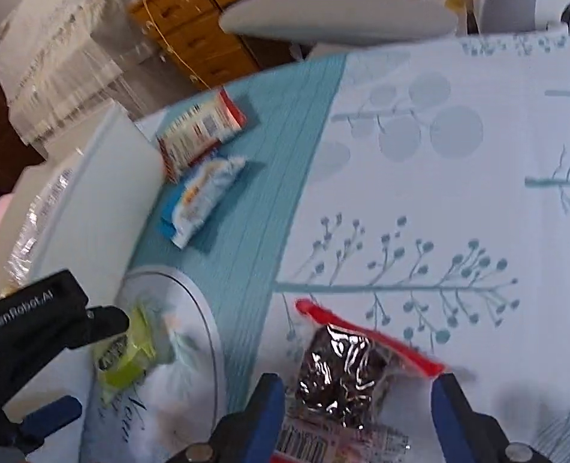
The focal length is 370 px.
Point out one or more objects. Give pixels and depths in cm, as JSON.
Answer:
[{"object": "red packet", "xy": [350, 414], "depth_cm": 14.0}, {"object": "bench", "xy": [536, 210], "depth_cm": 15.1}]

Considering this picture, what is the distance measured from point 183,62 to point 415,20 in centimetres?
118.4

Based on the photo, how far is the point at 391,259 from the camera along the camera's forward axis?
0.586 ft

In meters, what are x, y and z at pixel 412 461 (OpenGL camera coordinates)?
(0.051, -0.097, -0.126)

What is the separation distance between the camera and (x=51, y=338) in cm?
14.2

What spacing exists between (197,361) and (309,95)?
8.37 inches

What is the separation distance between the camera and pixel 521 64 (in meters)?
0.202

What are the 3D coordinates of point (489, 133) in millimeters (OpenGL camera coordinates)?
(116, 62, -186)

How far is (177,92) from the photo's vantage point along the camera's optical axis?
1413mm

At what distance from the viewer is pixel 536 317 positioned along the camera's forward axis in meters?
0.129

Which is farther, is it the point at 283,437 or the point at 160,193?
the point at 160,193

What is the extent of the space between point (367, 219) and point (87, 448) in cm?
27.6

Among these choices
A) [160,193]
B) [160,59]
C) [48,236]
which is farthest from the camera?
[160,59]

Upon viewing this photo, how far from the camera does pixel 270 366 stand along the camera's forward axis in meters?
0.183

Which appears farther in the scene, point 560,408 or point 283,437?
point 283,437

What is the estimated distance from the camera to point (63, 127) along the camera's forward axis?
167.1 centimetres

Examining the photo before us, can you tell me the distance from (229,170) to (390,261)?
0.137m

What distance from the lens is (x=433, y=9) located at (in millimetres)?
257
